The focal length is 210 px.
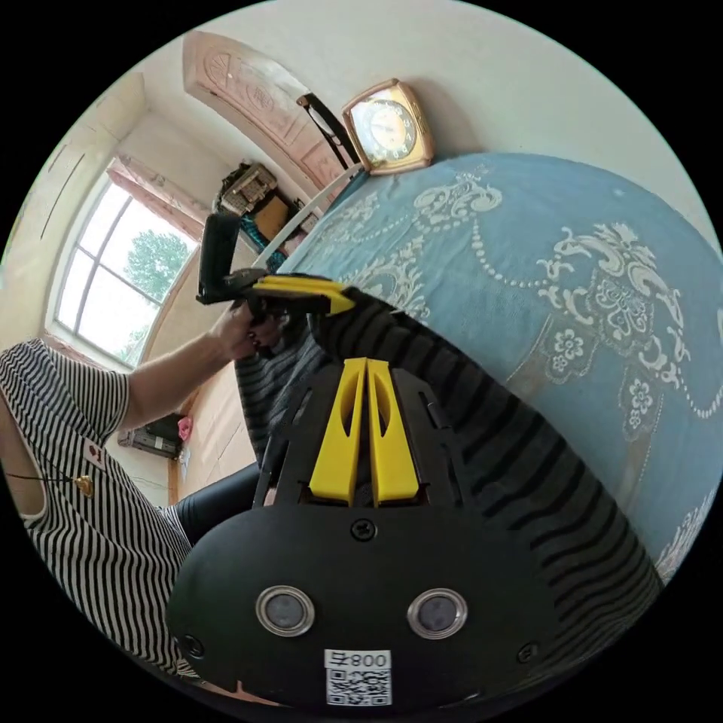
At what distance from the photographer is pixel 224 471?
1.644 m

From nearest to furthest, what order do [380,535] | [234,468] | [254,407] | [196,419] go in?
[380,535] → [254,407] → [234,468] → [196,419]

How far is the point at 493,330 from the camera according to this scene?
0.874ft

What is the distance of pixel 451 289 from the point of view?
1.095 feet

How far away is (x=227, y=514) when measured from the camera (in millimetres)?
325

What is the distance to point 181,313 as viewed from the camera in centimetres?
243.6

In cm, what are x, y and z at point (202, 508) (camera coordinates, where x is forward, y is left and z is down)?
(32.7, 36.3, 31.6)

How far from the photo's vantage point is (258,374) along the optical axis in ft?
1.607

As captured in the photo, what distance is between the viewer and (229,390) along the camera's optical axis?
2.221m

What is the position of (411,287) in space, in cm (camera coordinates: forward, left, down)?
(38.9, -9.3, -15.8)

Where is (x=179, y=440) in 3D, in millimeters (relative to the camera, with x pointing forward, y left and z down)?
(2764, 3282, 1295)

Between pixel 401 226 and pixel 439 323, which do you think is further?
pixel 401 226

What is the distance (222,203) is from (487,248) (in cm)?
264.4

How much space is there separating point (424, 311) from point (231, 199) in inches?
97.19

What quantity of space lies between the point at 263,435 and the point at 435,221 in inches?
24.60

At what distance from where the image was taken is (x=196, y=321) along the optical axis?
2650 mm

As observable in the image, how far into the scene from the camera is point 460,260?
0.346 m

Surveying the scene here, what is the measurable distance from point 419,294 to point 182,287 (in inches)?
137.72

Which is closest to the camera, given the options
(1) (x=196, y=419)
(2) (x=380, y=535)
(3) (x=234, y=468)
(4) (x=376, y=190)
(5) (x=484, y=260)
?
(2) (x=380, y=535)

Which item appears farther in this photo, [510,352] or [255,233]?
[255,233]

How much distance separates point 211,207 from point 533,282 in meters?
3.409

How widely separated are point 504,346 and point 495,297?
0.292 ft

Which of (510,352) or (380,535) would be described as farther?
(510,352)
